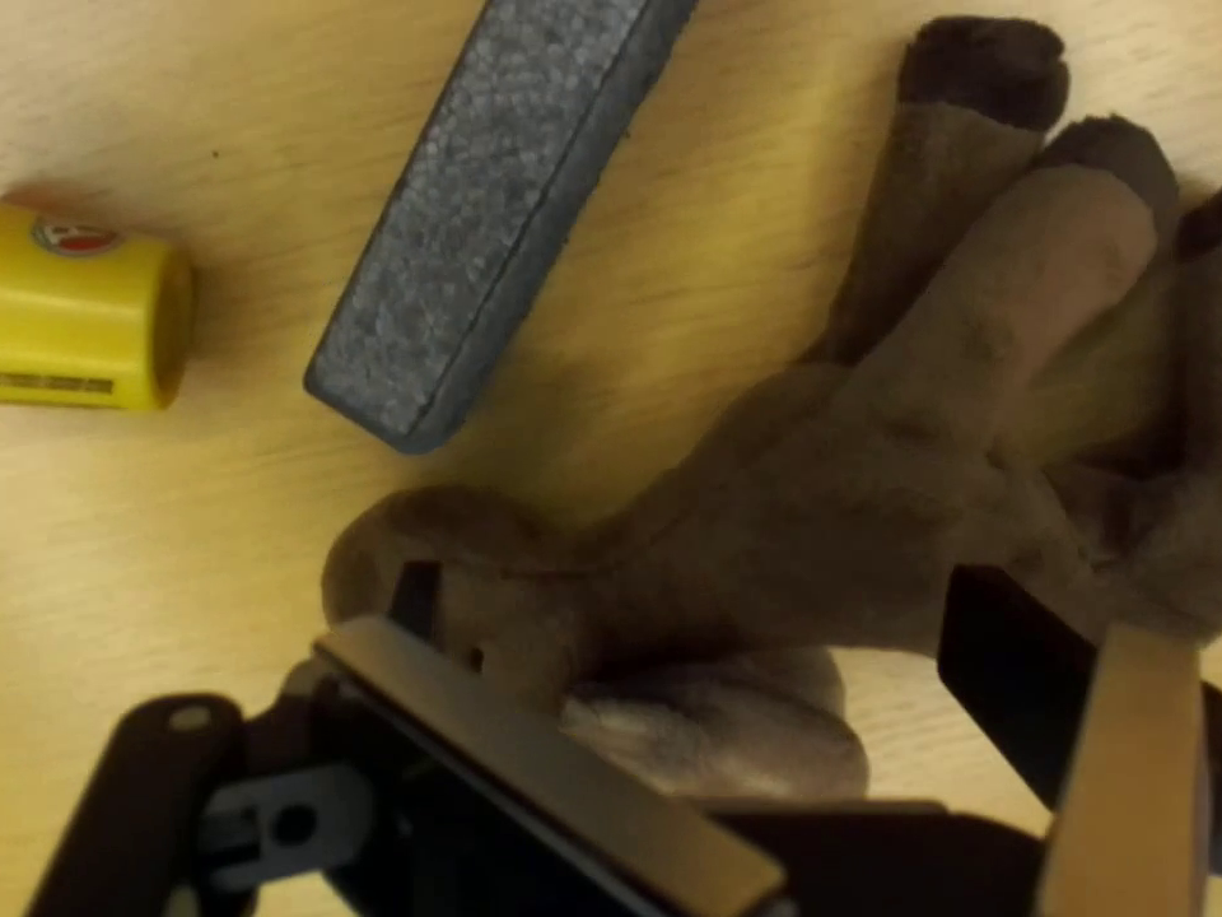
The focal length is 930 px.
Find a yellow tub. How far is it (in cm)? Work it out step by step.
Location: (9, 303)
Endpoints: (13, 206), (13, 401)
Apparent size = 401 - 206 = 195 px
Real size ≈ 4.0 cm
Depth = focal length · real size / apparent size = 930 · 4.0 / 195 = 19.1 cm
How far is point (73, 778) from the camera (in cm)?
26.9
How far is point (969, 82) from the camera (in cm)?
17.9
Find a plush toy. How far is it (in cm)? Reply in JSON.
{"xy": [653, 622], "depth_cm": 18.5}
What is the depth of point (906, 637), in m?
0.176
